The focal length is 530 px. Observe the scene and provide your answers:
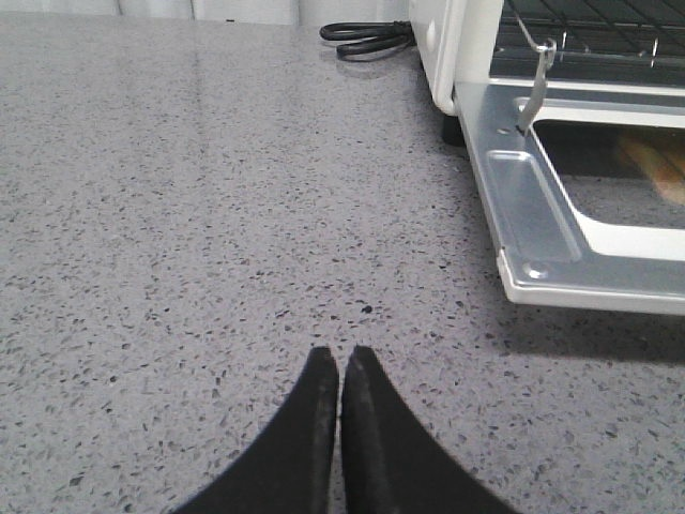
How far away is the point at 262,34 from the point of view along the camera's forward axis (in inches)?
20.59

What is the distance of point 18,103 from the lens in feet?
1.208

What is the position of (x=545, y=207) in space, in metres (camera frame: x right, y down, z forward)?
(0.075, -0.011, 0.196)

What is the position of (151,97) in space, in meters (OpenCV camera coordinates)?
(-0.137, -0.098, 0.380)

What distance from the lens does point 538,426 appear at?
16.2cm

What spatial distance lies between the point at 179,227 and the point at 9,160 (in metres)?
0.128

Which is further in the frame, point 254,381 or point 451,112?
point 451,112

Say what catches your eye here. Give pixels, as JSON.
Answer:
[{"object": "black power cord", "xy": [365, 35]}]

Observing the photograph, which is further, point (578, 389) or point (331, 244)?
point (331, 244)

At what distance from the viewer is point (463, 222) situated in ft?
0.846

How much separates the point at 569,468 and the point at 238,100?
0.317 metres

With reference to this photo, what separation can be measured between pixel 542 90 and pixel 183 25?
42.4 cm

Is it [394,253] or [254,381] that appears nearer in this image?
[254,381]

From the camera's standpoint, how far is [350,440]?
0.092 meters

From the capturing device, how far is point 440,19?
0.298m

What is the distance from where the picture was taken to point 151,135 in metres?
0.329

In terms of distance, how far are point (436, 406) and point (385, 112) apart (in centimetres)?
25.0

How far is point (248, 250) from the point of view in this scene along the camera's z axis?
0.769ft
